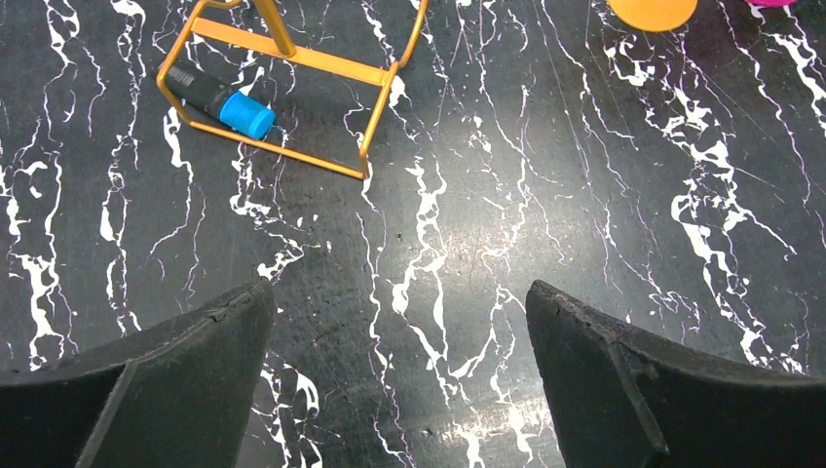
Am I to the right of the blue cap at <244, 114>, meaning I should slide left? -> yes
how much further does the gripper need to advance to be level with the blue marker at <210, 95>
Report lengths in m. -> ~0.201 m
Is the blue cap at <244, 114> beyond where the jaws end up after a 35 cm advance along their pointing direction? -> no
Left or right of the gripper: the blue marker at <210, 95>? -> left
